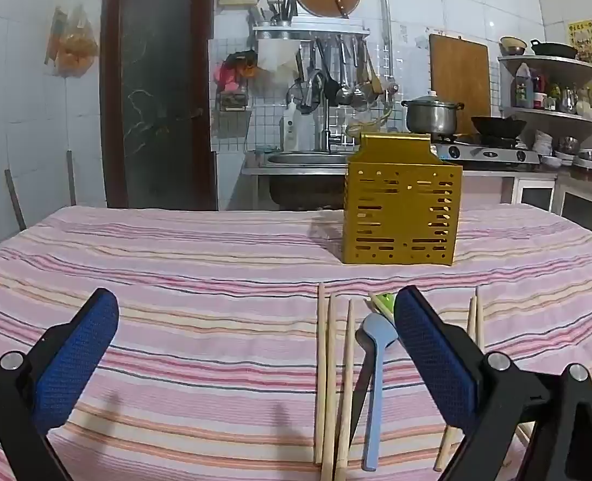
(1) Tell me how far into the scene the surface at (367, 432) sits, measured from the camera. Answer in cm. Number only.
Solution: 18.7
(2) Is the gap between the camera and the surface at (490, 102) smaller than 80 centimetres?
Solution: No
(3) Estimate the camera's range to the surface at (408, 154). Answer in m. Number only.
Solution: 0.457
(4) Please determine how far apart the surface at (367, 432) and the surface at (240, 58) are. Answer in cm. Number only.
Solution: 160.8
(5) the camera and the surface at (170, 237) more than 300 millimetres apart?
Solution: Yes
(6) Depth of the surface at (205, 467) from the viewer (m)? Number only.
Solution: 0.157
